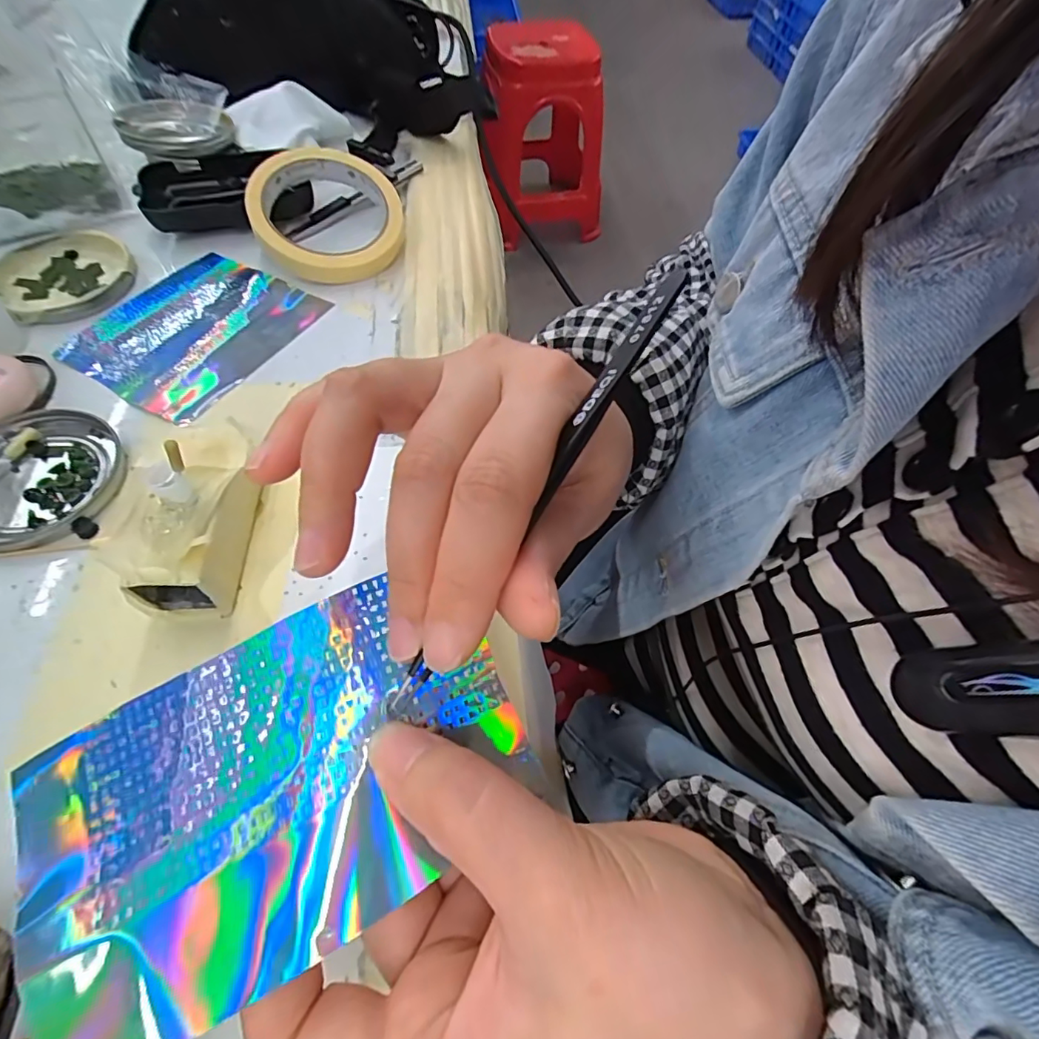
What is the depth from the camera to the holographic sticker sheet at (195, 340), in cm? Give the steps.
Edge pixels: (57, 359), (331, 305)
True size across the line of sight ≈ 17.2 cm
Apparent size = √((331 − 57)² + (359 − 305)²) = 279 px
Focal length ≈ 520 px
Depth = focal length × true size / apparent size = 520 × 17.2 / 279 = 32.1 cm
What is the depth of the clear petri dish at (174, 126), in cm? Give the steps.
Edge pixels: (115, 129), (235, 129)
True size across the line of sight ≈ 9.1 cm
Apparent size = 235 − 115 = 120 px
Depth = focal length × true size / apparent size = 520 × 9.1 / 120 = 39.4 cm
